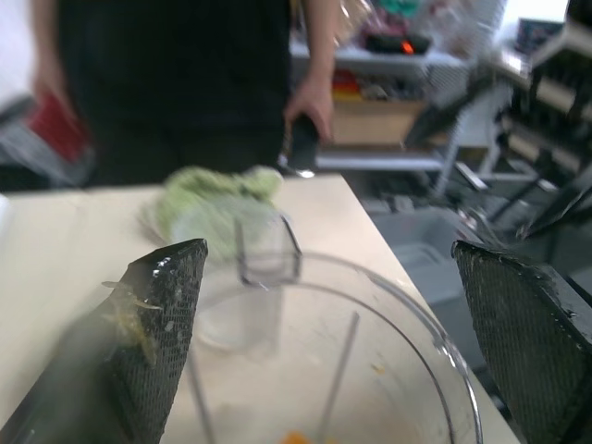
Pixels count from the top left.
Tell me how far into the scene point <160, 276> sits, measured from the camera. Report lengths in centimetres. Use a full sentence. Relative to the camera, point <160, 276> sits at a depth of 7.0 cm.
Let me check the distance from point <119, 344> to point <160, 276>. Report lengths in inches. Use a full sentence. The straight-line distance between point <119, 344> and point <160, 276> is 0.6 in.
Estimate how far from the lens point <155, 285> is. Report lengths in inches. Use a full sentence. The camera is separated from point <155, 285> by 2.7 in.
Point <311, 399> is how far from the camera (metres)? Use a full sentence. Point <311, 399> lies at roughly 0.290 m from the camera.
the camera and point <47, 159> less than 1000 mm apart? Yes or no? yes
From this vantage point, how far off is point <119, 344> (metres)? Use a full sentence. Measured from the camera, point <119, 344> is 0.057 m away.
